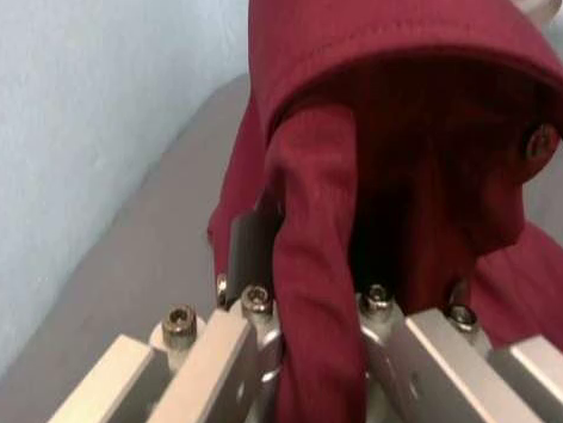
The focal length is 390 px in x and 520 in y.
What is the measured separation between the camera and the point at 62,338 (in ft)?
1.576

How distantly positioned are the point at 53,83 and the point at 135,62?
5.66 inches

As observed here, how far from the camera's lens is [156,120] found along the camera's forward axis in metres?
0.656

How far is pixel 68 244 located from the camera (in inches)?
20.93

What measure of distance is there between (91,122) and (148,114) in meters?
0.114

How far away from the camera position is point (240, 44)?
30.48 inches

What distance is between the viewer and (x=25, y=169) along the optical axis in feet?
1.495

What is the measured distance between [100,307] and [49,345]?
7.1 cm

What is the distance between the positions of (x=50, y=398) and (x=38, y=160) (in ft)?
0.720

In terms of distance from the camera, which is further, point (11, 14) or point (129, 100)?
point (129, 100)

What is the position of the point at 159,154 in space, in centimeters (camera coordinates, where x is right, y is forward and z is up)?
(-21.8, 67.1, 7.5)

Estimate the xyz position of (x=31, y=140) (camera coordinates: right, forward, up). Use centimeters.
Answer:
(-31.2, 45.7, 6.6)

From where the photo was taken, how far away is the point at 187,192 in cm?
61.2

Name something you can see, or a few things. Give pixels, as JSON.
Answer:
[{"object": "red cloth", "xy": [321, 314]}]

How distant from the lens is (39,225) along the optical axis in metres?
0.485

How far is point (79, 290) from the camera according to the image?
527mm
